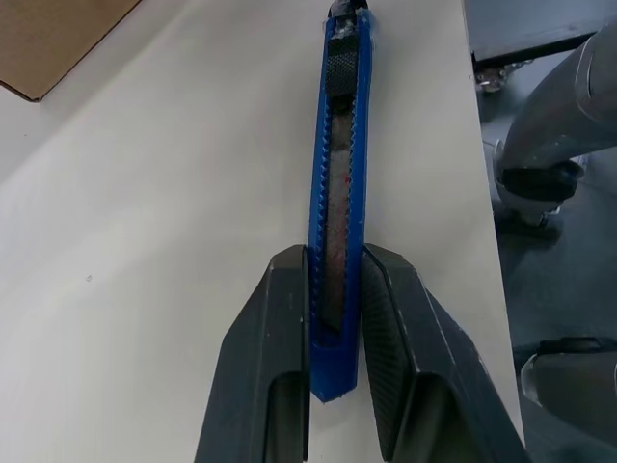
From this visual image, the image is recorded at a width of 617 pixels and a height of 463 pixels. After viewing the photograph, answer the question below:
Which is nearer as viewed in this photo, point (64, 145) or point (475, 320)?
point (475, 320)

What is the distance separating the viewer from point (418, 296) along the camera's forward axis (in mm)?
74

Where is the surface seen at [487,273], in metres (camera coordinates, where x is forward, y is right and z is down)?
(0.091, 0.043, 0.010)

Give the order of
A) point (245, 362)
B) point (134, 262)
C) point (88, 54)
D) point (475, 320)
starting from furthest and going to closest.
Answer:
point (88, 54), point (134, 262), point (475, 320), point (245, 362)

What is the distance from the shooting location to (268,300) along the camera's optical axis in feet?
0.230

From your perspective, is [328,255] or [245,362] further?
[328,255]

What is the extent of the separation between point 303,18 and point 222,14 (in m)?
0.040

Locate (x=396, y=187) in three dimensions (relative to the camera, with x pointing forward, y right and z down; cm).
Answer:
(10.2, 2.4, -1.2)

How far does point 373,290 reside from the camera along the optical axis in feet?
0.272

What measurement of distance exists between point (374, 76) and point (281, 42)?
40 millimetres

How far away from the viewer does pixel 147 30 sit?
16.8 cm

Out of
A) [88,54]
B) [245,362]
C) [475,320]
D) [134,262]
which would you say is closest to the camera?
[245,362]

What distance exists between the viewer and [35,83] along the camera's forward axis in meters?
0.177

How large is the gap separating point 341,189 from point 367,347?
4.2 cm

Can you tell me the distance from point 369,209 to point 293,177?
2.6 cm

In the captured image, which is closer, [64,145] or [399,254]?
[399,254]

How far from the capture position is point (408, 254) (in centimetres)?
9.6

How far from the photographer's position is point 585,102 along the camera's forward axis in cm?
32.7

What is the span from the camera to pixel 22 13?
152 mm

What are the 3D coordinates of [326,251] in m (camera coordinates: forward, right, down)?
(0.099, 0.005, 0.005)

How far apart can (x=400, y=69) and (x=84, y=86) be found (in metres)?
0.149

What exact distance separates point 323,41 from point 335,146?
1.73 inches

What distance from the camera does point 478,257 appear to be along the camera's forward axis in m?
0.092
